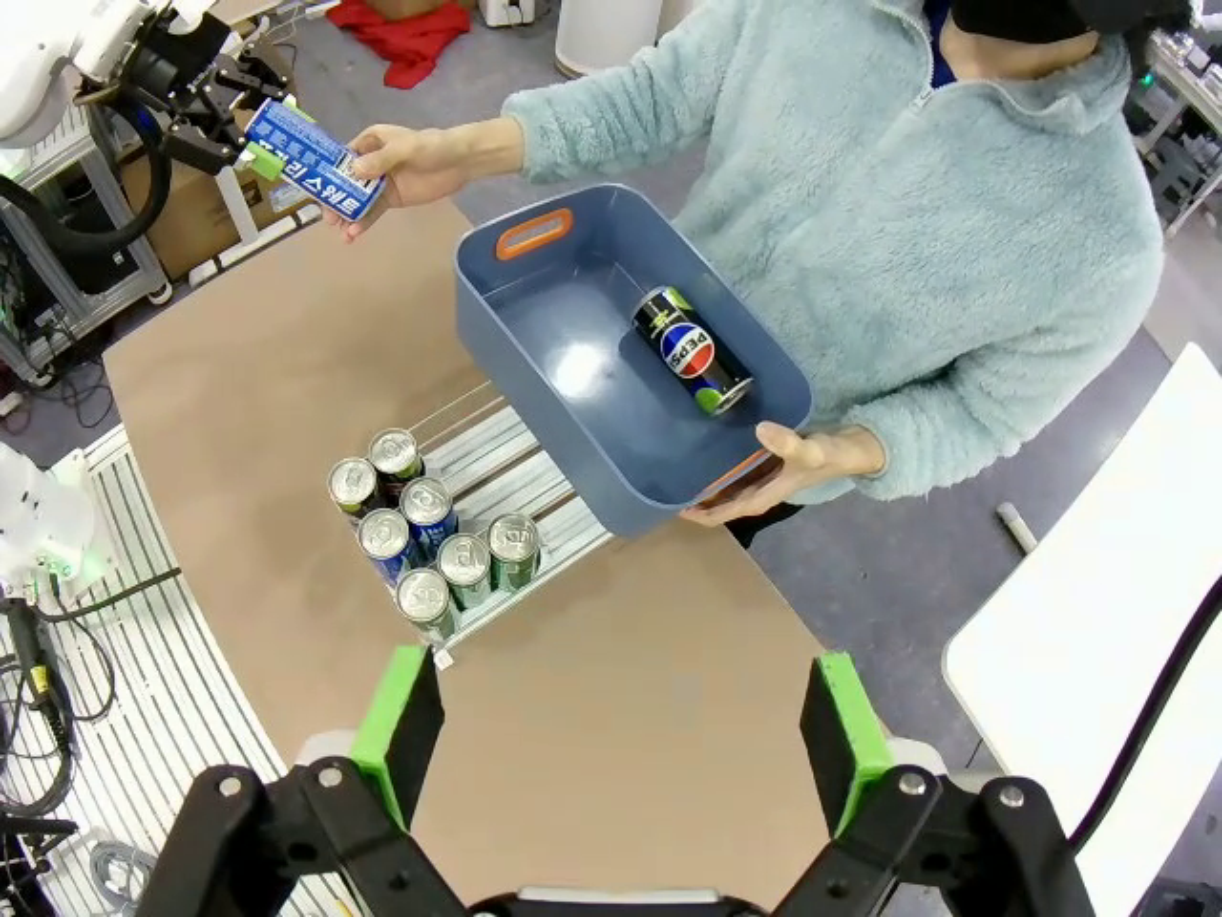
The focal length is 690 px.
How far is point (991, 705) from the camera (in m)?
0.795
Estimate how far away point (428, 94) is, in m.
2.316
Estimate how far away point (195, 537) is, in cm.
75.3
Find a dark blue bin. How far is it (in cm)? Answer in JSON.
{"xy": [554, 277], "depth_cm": 66.5}
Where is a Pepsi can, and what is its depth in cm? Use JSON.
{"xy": [669, 323], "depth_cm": 60.2}
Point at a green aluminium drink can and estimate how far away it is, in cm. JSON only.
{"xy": [516, 545], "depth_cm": 65.8}
